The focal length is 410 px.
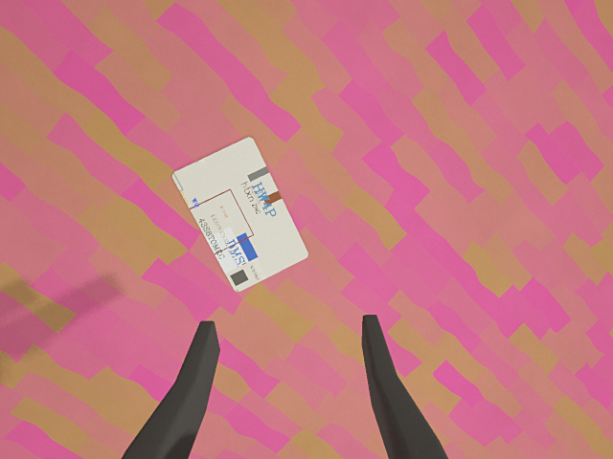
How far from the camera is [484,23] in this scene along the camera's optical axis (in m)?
0.26

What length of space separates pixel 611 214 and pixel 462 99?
0.15 meters

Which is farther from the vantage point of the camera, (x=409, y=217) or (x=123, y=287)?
(x=409, y=217)

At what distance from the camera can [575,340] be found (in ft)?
1.07

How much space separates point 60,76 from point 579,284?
1.248 feet

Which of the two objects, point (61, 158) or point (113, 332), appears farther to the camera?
point (113, 332)

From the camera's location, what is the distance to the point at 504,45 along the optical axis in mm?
269

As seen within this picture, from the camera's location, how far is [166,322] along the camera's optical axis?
264 mm

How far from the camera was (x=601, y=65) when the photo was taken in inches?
11.18

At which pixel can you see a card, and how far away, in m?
(241, 213), 0.258 m

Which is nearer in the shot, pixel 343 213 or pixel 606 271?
pixel 343 213

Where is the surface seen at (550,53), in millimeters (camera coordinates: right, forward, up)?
(164, 275, 119)

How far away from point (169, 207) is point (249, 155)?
0.193 ft

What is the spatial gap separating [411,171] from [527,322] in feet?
0.51

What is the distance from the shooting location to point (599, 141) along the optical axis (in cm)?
29.5

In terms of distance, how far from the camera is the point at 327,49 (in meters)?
0.25

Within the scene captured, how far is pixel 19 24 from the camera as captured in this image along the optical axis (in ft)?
0.72

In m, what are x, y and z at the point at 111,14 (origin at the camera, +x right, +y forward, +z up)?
(-0.107, 0.225, 0.118)
